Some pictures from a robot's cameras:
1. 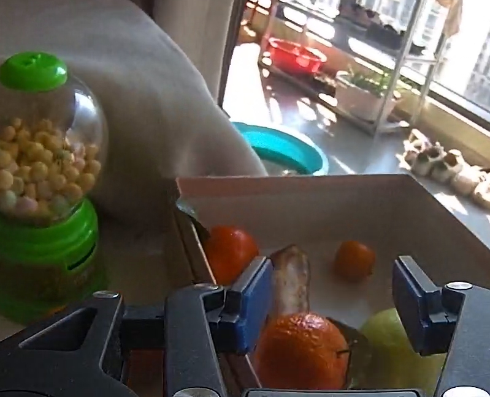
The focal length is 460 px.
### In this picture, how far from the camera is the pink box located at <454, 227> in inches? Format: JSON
{"value_in": 12.3}

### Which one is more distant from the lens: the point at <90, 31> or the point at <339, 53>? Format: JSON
{"value": "point at <339, 53>"}

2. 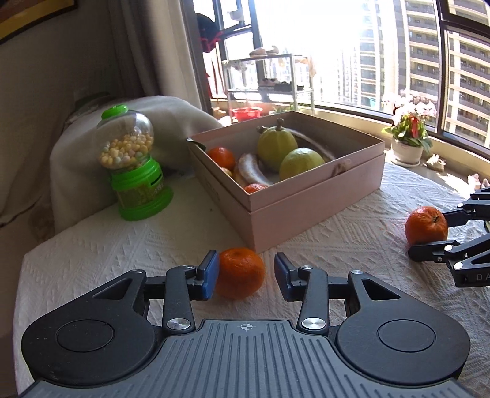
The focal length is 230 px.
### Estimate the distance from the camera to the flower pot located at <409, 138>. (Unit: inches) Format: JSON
{"value_in": 49.4}

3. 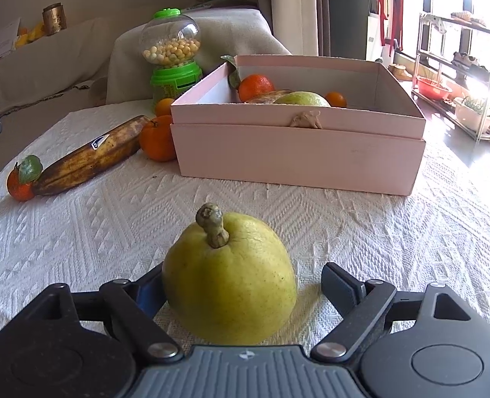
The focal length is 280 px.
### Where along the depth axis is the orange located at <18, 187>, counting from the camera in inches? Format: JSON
{"value_in": 8.9}

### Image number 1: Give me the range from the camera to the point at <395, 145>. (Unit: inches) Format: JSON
{"value_in": 78.8}

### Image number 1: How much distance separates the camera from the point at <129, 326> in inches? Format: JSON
{"value_in": 3.8}

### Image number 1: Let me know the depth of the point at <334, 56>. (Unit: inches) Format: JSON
{"value_in": 96.7}

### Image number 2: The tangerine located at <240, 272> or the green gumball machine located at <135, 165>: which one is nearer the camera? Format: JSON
{"value": "tangerine"}

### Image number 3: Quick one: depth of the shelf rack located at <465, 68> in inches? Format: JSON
{"value_in": 52.9}

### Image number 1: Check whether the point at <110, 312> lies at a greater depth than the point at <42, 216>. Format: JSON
{"value": false}

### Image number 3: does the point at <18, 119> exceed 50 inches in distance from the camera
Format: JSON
{"value": false}

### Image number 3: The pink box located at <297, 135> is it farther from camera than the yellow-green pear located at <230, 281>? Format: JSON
{"value": true}

